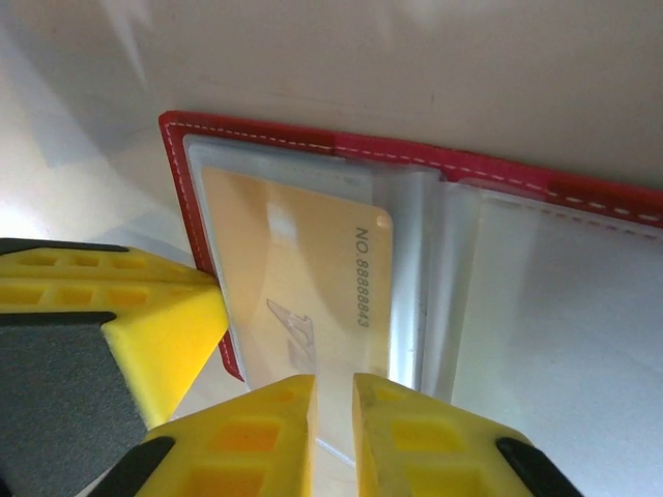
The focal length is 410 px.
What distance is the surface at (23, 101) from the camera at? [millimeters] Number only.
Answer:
186
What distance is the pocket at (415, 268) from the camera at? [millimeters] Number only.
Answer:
79
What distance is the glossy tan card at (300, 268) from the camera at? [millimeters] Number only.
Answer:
95
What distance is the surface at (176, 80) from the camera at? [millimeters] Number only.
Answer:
110
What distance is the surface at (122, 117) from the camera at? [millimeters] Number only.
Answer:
136
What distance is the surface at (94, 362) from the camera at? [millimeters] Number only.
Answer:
97
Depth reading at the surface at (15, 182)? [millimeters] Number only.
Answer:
255
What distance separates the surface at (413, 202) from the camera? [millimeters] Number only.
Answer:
73
